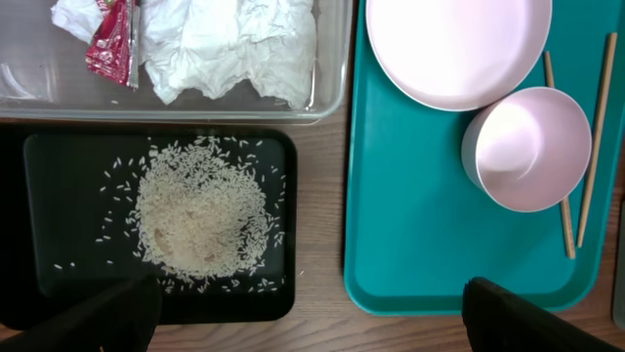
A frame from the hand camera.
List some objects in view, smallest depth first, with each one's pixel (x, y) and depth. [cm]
1. red foil wrapper: [111, 54]; 25.0 cm
2. crumpled white tissue: [210, 47]; 27.4 cm
3. clear plastic container: [44, 73]; 29.2 cm
4. black tray: [65, 243]; 31.6 cm
5. white rice pile: [199, 215]; 32.4 cm
6. wooden chopstick: [608, 58]; 34.2 cm
7. pink cup: [529, 150]; 34.5 cm
8. teal tray: [418, 229]; 35.3 cm
9. wooden chopstick: [564, 204]; 36.4 cm

